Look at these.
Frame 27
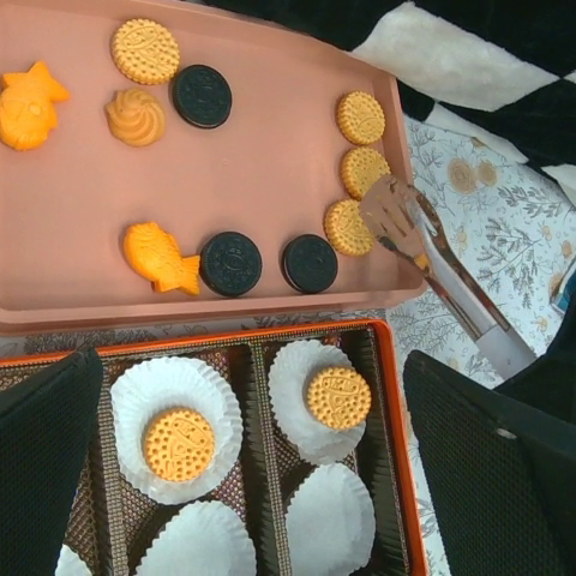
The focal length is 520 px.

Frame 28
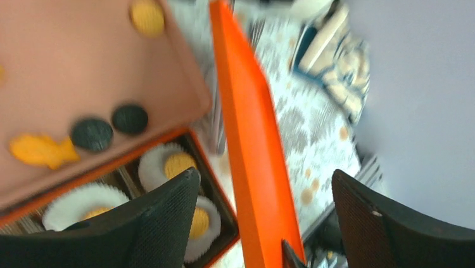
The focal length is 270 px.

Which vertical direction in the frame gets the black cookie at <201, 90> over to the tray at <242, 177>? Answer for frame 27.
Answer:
down
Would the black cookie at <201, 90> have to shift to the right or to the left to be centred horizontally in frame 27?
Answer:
right
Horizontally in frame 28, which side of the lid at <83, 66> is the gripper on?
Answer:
right
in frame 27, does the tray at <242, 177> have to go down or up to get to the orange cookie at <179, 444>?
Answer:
down
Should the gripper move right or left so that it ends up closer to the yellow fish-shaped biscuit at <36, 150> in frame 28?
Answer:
left
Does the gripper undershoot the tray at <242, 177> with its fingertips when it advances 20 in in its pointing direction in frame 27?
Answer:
nope
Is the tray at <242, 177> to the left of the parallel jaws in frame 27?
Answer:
yep
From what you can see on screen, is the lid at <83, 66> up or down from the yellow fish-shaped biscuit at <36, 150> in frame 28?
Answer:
up
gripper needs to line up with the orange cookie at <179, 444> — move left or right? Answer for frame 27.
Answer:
left
